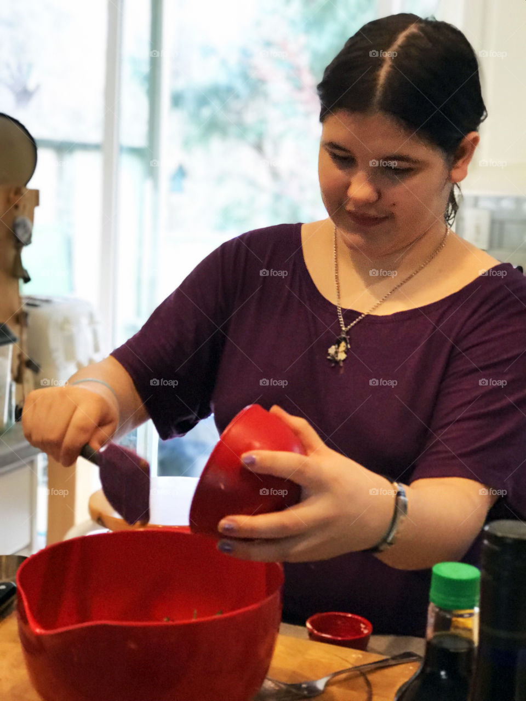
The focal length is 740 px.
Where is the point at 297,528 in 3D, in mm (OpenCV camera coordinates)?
(28, 143, 594)

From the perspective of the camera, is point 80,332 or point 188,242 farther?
point 188,242

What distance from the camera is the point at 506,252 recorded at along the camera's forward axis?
2.22 m

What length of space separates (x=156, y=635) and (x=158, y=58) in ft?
8.79

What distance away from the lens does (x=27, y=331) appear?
198 centimetres

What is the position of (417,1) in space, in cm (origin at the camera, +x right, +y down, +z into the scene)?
(54, -121, 256)

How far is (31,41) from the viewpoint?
2688 mm

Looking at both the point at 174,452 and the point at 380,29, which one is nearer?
the point at 380,29

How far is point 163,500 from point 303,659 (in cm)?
49

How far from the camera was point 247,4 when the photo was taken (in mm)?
2762

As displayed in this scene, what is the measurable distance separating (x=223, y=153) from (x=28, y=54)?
2.58 ft

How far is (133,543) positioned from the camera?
2.33 ft

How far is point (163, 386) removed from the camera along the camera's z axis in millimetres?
1048

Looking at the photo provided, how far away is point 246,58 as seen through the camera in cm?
280

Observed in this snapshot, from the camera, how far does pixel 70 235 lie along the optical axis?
286 cm

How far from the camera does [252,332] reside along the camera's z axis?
1.07 meters

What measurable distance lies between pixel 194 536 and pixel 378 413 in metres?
0.35

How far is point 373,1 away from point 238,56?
1.75ft

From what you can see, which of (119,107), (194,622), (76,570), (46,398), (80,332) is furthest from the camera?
(119,107)

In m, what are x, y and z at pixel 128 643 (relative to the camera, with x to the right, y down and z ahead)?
(-0.09, 0.20, 0.50)

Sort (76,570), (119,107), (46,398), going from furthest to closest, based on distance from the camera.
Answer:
(119,107) → (46,398) → (76,570)

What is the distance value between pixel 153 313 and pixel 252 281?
0.15 m

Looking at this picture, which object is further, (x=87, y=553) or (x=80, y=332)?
(x=80, y=332)
